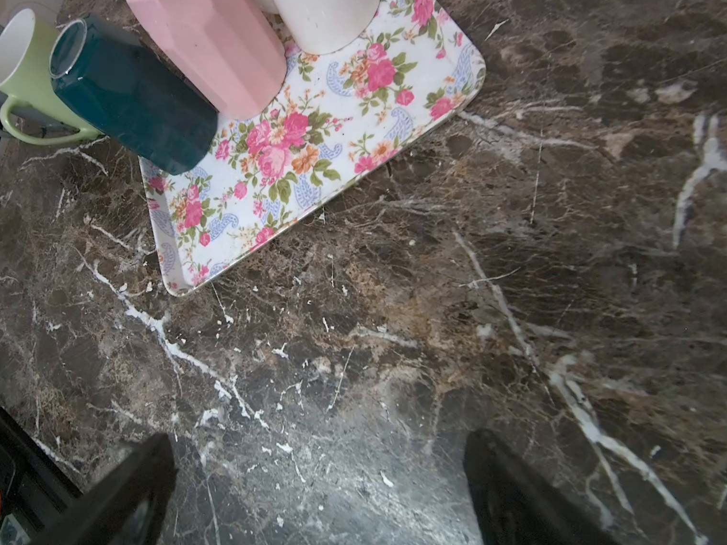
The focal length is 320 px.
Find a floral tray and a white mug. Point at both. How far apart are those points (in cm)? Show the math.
Floral tray: at (361, 98), depth ≈ 25.7 cm
White mug: at (326, 10), depth ≈ 24.5 cm
Difference in the image plane ≈ 6.4 cm
Depth difference = 25.7 - 24.5 = 1.2 cm
Distance = √(difference in the image plane² + depth difference²) = √(6.4² + 1.2²) = 6.5 cm
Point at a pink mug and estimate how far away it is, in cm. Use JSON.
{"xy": [202, 18], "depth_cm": 22.4}
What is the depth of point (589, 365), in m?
0.170
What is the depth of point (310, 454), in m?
0.221
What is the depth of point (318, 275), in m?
0.245
